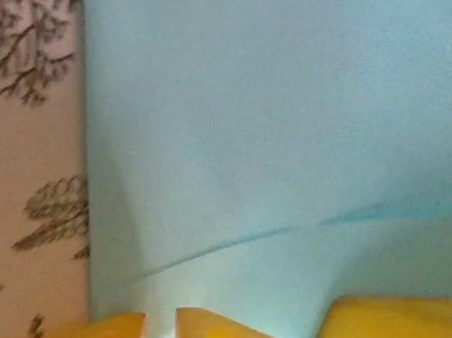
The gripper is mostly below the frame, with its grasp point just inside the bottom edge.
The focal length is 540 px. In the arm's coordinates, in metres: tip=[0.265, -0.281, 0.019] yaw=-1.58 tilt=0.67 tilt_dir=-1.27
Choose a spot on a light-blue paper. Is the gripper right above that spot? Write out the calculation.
Light-blue paper: pixel (308, 123)
Going straight down, the gripper lands at: (148, 326)
Gap right in the picture ≈ 0.040 m
Gap up in the picture ≈ 0.031 m
Picture right, in the arm's axes = (cos(yaw), sin(yaw)) = (cos(-1.58), sin(-1.58)) = (-0.009, -1.000)
Picture up, in the arm's axes = (-sin(yaw), cos(yaw)) = (1.000, -0.009)
Move = gap right · picture right + gap up · picture up = 0.040 · (-0.009, -1.000) + 0.031 · (1.000, -0.009) = (0.031, -0.040) m
Target = tip + move = (0.265, -0.281) + (0.031, -0.040) = (0.296, -0.321) m
Distance to move = √(0.031² + (-0.040)²) = 0.051 m
Lined up (within 0.02 m)? 0.051 ≥ 0.02, so no
